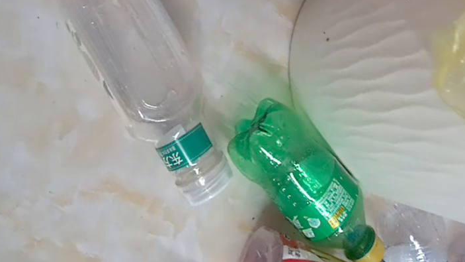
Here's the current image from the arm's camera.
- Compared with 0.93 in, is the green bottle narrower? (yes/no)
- no
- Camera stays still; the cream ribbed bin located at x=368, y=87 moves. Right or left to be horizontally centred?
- left
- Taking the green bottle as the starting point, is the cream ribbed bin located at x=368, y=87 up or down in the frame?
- up
